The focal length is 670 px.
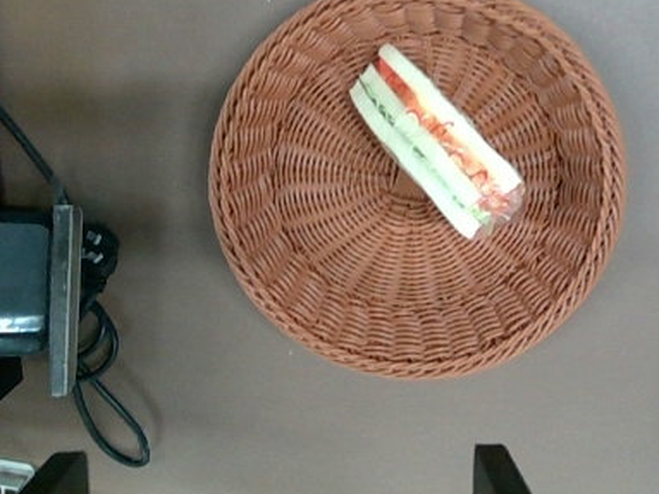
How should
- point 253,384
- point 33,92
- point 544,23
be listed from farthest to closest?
point 253,384 > point 33,92 > point 544,23

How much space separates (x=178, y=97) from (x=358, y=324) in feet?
0.749

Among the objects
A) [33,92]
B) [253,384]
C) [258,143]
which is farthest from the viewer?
[253,384]

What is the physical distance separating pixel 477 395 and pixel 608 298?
138 mm

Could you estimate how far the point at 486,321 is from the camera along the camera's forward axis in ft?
1.704

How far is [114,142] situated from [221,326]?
17.7 cm

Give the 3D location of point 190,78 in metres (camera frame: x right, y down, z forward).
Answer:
(-0.107, -0.131, 0.517)

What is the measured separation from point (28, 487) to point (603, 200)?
412 mm

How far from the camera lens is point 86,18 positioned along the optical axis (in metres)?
0.513

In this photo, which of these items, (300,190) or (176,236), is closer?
(300,190)

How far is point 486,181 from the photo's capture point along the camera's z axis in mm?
390

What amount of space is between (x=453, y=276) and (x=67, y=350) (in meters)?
0.301

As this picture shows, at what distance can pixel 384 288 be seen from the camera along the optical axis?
21.35 inches

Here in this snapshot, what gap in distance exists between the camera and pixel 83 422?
632mm

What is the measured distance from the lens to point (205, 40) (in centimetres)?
50.6

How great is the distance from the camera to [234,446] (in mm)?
627

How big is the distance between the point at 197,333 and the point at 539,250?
0.974 ft

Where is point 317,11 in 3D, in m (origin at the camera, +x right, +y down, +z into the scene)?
(-0.008, -0.157, 0.434)

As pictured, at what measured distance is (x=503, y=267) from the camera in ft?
1.704

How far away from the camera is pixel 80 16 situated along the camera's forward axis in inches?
20.19

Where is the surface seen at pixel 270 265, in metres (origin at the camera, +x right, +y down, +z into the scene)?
(-0.044, 0.014, 0.521)

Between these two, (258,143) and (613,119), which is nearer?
(613,119)

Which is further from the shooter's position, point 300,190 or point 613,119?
point 300,190
